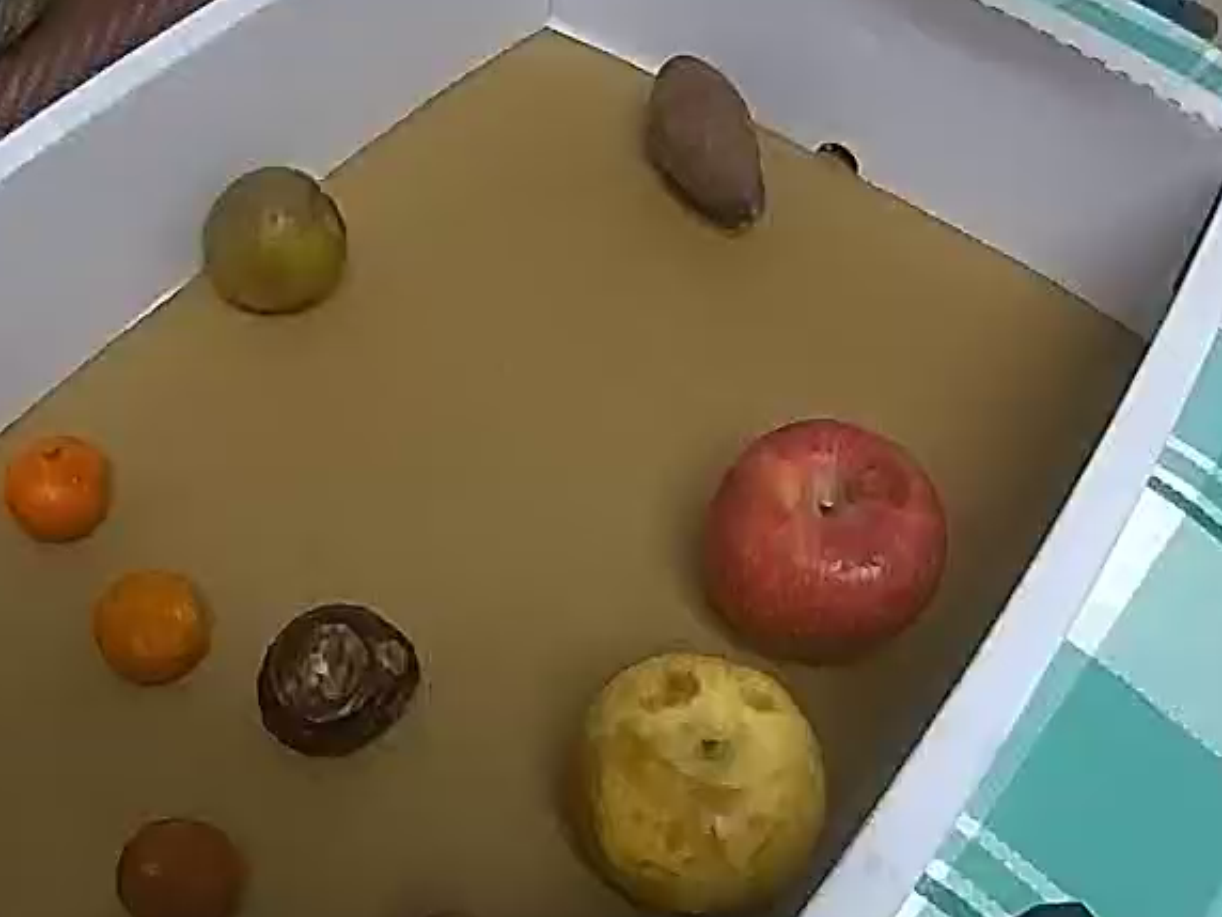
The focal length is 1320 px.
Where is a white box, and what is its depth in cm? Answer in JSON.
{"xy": [52, 172], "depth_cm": 37.5}
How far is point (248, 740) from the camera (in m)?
0.363
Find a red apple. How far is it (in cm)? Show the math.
Pixel: (825, 539)
Edges: (699, 541), (947, 541)
Size in pixels = 947 - 699 = 248 px
Physical size ≈ 6.7 cm
Depth = focal length * physical size / size in pixels = 1320 * 6.7 / 248 = 35.7 cm
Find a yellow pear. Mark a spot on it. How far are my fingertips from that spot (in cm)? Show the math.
Where the fingertips would meet: pixel (427, 895), depth ≈ 12.9 cm
Yellow pear: pixel (699, 789), depth ≈ 29.7 cm
Ahead = object depth - fingertip depth = 29.7 - 12.9 = 16.8 cm
Right of the fingertips ≈ 6.5 cm
Down from the fingertips ≈ 2.3 cm
Straight-line distance = sqrt(ahead^2 + right^2 + down^2) = sqrt(16.8^2 + 6.5^2 + 2.3^2) = 18.2 cm
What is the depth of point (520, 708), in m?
0.365
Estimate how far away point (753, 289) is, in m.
0.450
